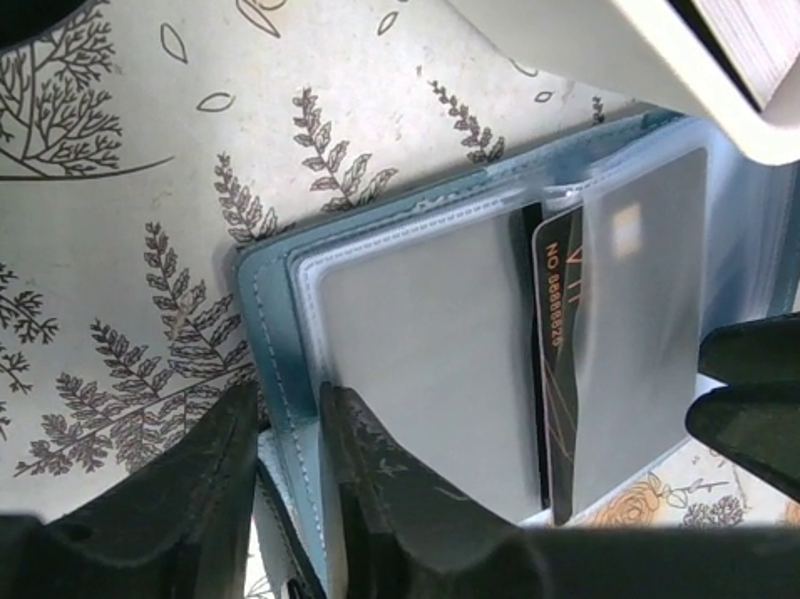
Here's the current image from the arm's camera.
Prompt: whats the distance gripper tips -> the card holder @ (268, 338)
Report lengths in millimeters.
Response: 14 millimeters

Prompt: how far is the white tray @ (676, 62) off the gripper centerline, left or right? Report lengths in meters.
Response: 0.049 meters right

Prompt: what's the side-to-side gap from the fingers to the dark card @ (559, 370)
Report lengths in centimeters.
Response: 6.3 centimeters right

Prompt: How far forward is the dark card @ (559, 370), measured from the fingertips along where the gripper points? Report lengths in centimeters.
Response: 1.7 centimeters

